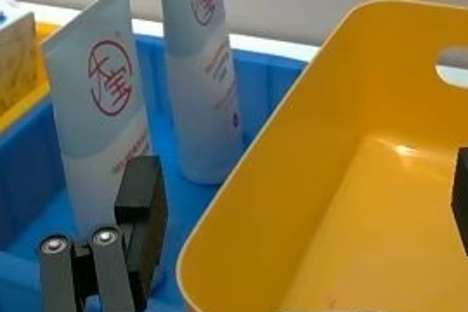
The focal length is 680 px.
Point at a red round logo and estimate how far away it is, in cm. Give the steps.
Position in the image: (110, 63)
Opposite edges: (110, 40), (110, 115)
Apparent size = 115 − 40 = 75 px
Physical size ≈ 3.6 cm
Distance = focal length × physical size / apparent size = 680 × 3.6 / 75 = 32.6 cm
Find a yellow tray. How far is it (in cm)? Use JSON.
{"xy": [333, 219], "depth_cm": 43.6}
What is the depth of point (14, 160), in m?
0.420
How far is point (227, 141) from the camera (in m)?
0.456
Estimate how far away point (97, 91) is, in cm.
32.0
